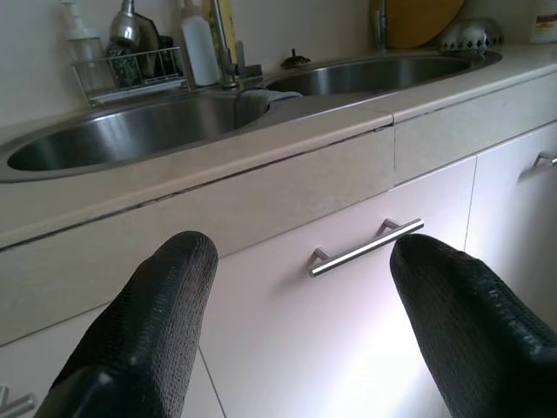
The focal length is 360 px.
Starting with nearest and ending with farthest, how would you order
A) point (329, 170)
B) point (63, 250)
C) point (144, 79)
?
point (63, 250) → point (329, 170) → point (144, 79)

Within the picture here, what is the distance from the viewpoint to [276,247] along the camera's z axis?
0.356m

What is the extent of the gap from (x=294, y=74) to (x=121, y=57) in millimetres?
353

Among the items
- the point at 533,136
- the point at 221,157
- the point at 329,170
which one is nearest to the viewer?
the point at 221,157

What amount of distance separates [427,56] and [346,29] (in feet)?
0.900

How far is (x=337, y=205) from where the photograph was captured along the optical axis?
1.214 ft

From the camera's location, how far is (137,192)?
0.891 feet

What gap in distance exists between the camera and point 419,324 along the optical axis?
86mm

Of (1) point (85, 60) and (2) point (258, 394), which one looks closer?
(2) point (258, 394)

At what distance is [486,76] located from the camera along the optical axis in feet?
1.531

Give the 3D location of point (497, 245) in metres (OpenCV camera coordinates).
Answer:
(0.348, 0.057, 0.577)

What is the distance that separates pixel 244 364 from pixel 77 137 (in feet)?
1.589

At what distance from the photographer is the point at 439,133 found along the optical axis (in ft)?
1.341

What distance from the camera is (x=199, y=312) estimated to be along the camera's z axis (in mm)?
91

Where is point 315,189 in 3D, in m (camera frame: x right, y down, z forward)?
(0.032, -0.020, 0.348)

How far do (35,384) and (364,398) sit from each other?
445 millimetres

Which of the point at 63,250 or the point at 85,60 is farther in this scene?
the point at 85,60

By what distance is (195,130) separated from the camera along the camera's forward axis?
69.4cm

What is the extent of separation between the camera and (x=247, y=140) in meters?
0.352

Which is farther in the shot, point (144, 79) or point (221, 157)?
point (144, 79)

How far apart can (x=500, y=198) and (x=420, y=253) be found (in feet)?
1.743

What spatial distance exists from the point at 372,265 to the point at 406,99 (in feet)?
0.656

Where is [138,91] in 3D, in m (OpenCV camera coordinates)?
(-0.287, -0.237, 0.706)
